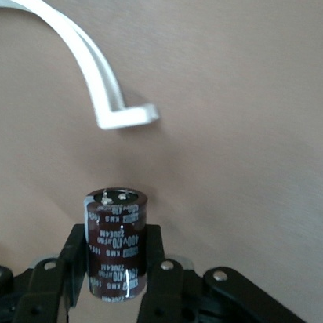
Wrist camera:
Please work out how wide the capacitor seen at column 116, row 243 is. Answer in mm. No need to be exact.
27 mm
If I drew a straight line from the capacitor seen at column 116, row 243 to the white curved clip seen at column 61, row 33, how long would it be?
1) 104 mm
2) 57 mm
1
Estimate depth: the capacitor seen at column 116, row 243.
1) 226 mm
2) 134 mm
3) 648 mm
4) 383 mm
2
How far back from the lens is the white curved clip seen at column 61, row 33?
1) 86 mm
2) 49 mm
3) 151 mm
4) 266 mm
3
So how long's the capacitor seen at column 116, row 243?
1) 52 mm
2) 25 mm
1
